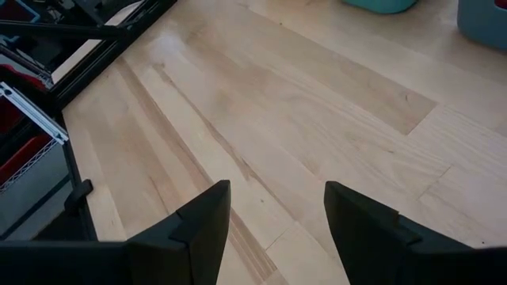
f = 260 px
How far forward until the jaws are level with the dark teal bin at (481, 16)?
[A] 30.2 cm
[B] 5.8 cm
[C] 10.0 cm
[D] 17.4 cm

[D]

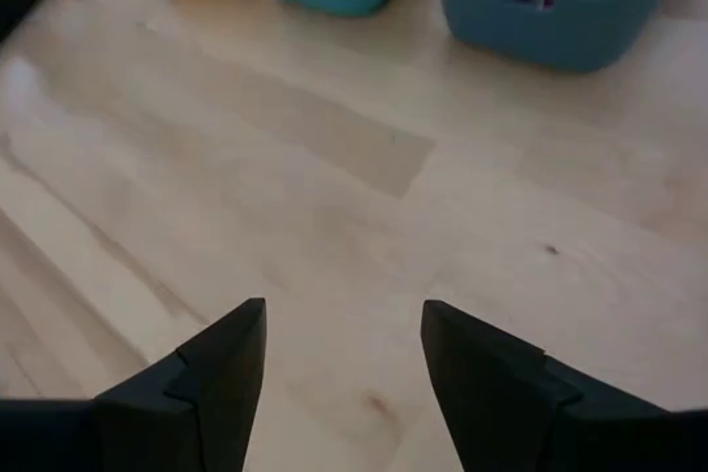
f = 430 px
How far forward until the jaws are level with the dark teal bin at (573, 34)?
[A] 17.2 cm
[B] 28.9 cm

[A]

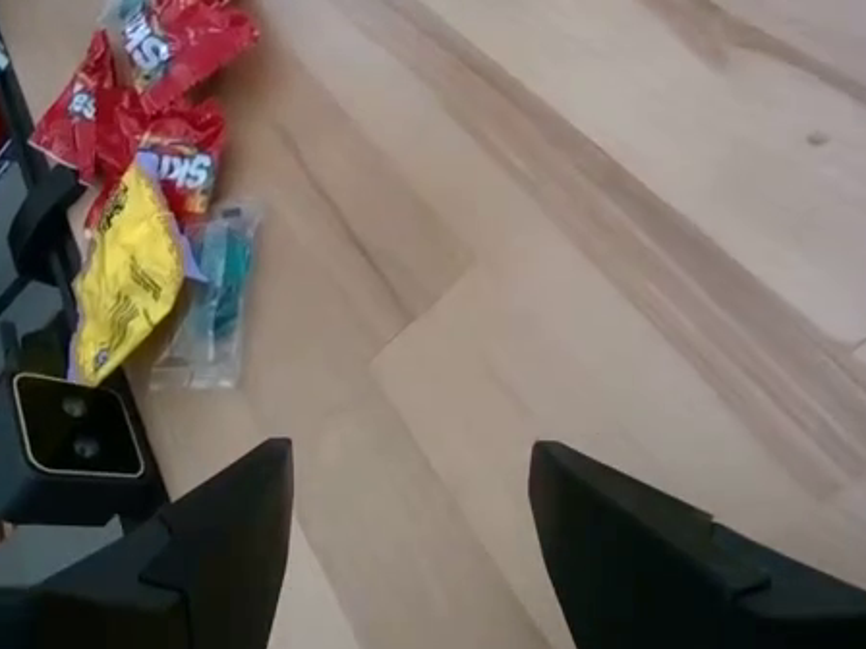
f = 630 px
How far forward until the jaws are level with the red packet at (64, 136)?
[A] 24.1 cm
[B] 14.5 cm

[A]

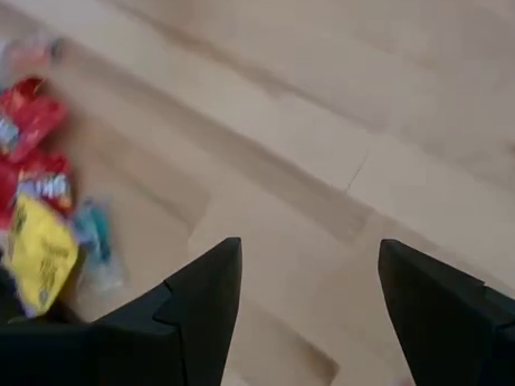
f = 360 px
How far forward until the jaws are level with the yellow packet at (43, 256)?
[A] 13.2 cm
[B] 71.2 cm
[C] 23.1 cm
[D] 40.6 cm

[A]

